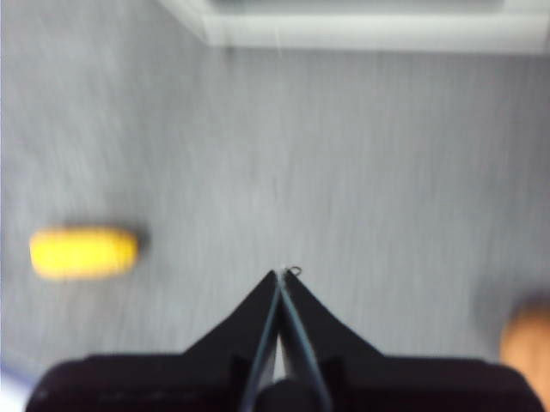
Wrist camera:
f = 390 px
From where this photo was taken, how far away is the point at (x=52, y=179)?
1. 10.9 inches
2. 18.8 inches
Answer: 2
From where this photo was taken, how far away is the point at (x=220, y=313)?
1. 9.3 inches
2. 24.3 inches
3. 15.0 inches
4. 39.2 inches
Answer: 3
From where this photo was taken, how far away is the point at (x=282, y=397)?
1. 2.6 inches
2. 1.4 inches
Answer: 1
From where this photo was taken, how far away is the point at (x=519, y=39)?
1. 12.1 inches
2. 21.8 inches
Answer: 1
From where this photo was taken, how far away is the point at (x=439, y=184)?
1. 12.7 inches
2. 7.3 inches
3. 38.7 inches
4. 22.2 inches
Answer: 1
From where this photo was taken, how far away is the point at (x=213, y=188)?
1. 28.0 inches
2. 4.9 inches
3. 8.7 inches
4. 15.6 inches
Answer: 4
